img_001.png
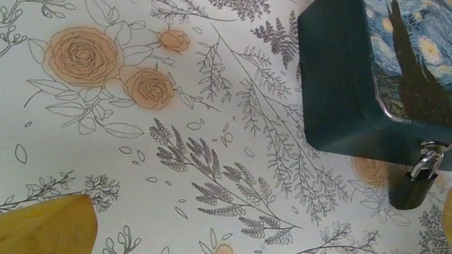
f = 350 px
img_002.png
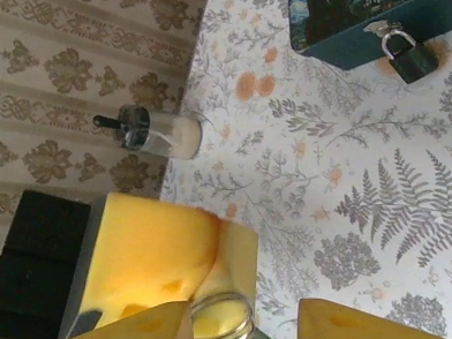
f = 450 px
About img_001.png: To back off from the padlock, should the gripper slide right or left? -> left
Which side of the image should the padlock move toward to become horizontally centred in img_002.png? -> left
